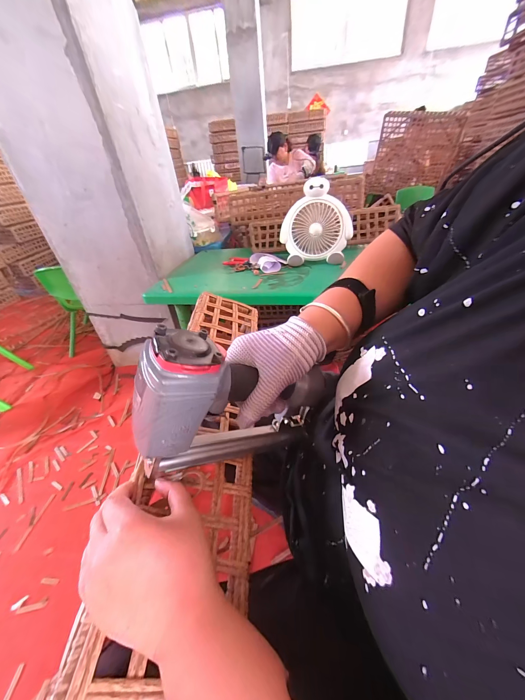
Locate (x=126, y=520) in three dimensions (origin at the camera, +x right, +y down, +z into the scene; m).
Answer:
(-0.103, 0.128, 0.197)

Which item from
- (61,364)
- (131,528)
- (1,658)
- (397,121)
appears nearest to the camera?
(131,528)

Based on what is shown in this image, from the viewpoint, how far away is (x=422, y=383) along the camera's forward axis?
0.631 feet

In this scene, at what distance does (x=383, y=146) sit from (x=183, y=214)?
5.479 feet

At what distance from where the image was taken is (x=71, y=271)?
1133 mm

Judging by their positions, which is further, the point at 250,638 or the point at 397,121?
the point at 397,121

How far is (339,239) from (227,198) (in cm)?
77.0

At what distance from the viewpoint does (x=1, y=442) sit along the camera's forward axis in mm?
1148

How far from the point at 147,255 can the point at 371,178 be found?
2.052 meters

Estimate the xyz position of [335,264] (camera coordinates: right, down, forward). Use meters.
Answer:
(0.277, -0.322, 0.991)

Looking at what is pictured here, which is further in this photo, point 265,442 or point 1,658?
point 1,658

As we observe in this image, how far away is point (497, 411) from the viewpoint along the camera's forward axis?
0.513 feet

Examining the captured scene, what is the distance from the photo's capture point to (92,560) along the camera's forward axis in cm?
19.1

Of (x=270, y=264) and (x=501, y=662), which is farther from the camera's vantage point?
(x=270, y=264)

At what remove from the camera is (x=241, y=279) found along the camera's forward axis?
0.986 m

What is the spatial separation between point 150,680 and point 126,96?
1306mm

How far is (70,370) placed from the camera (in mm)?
1494

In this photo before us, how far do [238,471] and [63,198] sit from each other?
1.178 meters

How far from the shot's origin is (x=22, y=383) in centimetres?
149.5

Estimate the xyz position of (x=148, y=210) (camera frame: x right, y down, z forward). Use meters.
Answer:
(-0.424, -0.520, 0.970)

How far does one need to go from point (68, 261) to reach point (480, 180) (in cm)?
135.6

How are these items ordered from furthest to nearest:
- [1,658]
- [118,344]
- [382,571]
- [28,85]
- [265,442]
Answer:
[118,344], [28,85], [1,658], [265,442], [382,571]

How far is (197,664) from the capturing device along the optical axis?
15.9 centimetres
